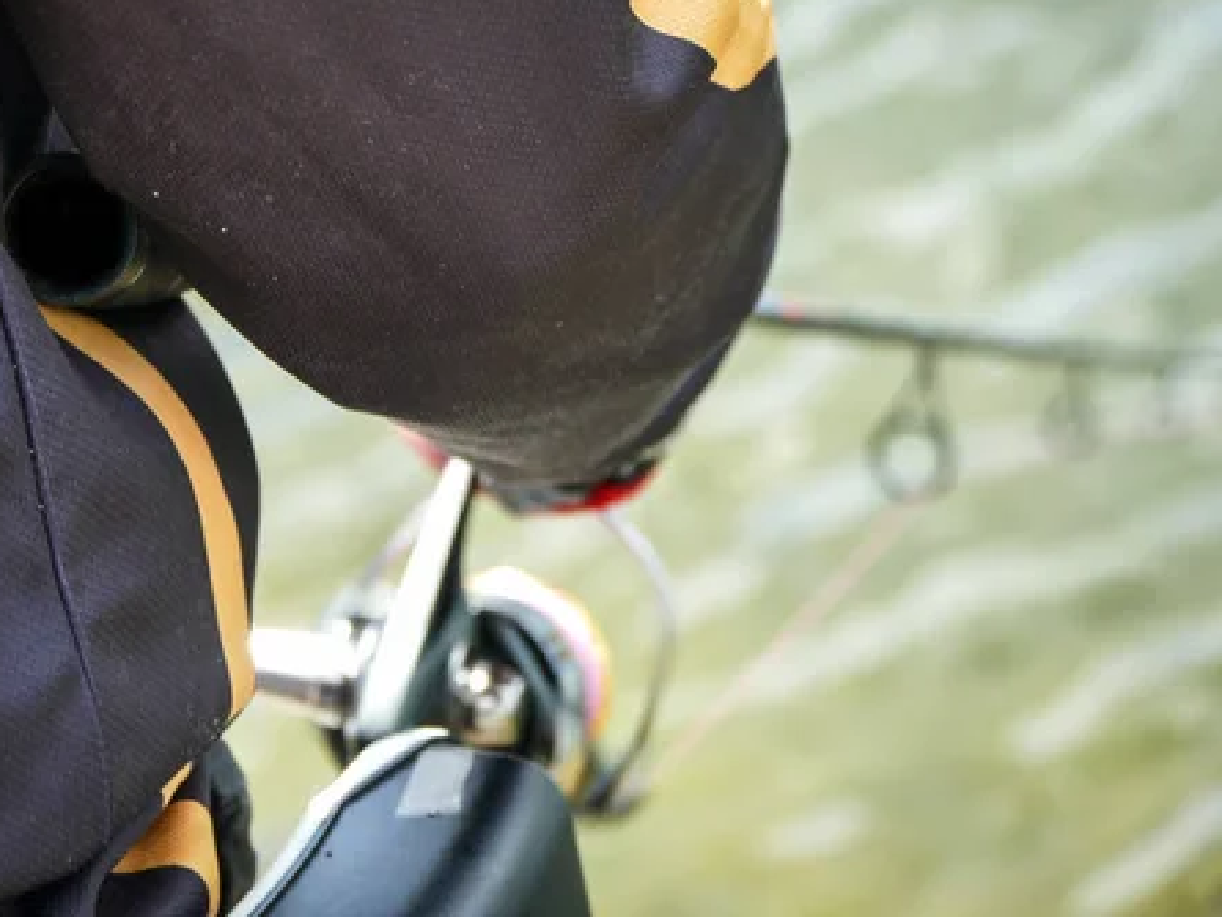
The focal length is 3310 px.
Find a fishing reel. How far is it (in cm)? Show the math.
Pixel: (470, 660)
Edge pixels: (256, 632), (657, 698)
Size in the image = √((657 − 256)² + (698 − 632)²) = 406 px
Physical size ≈ 12.0 cm
Depth = focal length × physical size ÷ size in the image = 3310 × 12.0 ÷ 406 = 97.8 cm
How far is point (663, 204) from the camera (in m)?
0.754
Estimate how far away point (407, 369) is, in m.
0.752
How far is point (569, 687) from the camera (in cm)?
99.6
